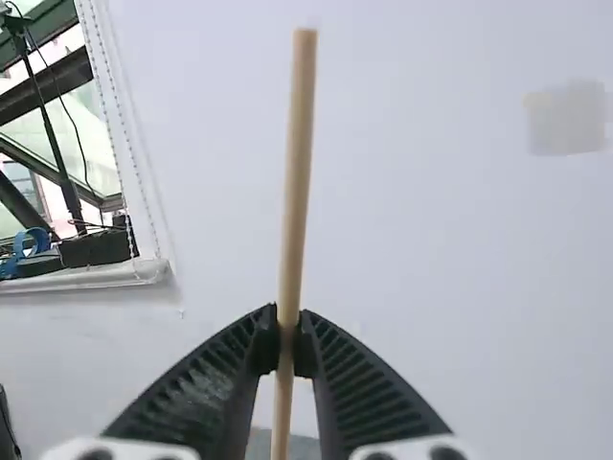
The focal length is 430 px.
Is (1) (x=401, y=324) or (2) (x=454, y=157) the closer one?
(2) (x=454, y=157)

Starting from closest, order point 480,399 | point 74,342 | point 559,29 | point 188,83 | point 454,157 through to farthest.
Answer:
point 559,29 < point 454,157 < point 480,399 < point 188,83 < point 74,342

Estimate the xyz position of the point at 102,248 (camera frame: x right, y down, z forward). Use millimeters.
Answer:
(-338, 29, 686)

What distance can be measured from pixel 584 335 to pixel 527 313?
0.054m

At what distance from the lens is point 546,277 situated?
426 mm

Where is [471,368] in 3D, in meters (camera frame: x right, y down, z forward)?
(0.174, 0.154, 0.484)

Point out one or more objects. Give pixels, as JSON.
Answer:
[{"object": "held chopstick", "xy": [292, 172]}]

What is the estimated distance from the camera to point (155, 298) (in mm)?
669

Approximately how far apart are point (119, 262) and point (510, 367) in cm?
56.6

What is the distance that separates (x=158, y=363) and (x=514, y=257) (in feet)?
1.845

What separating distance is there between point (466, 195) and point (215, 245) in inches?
13.26

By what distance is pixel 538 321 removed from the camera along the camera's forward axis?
0.441m

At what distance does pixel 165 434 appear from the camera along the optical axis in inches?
3.08

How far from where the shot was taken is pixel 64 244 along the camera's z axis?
28.45 inches

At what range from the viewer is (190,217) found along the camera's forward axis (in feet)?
1.970

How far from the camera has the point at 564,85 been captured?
0.373 meters

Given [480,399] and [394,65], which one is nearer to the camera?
[394,65]

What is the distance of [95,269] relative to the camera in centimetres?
68.3
